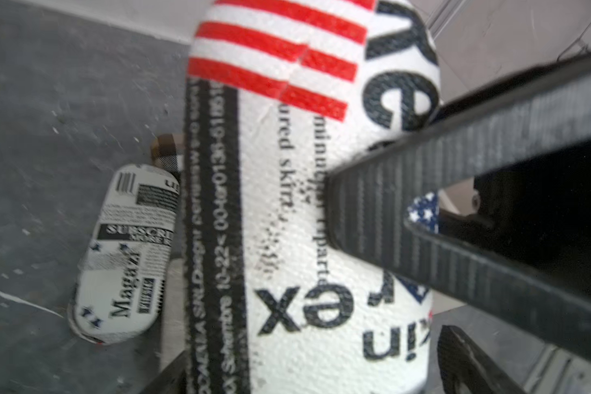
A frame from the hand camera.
From the hand camera, give the flag-print case near [299, 256]'s vertical offset from the gripper centerline.
Answer: 2.0 inches up.
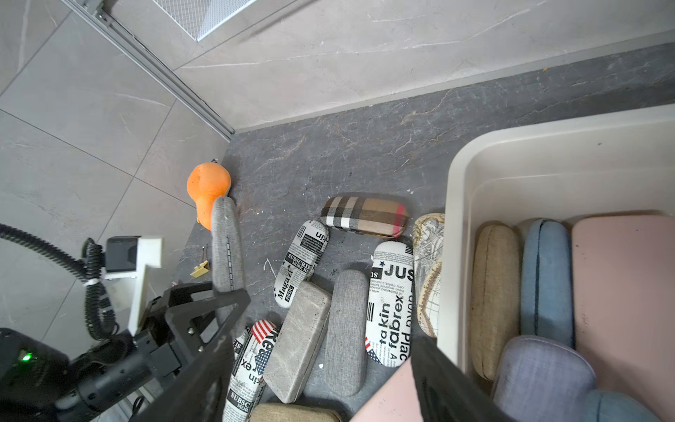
From the hand camera, give the lilac case near [540, 376]'s vertical offset from the gripper centerline.
Answer: 4.4 inches down.
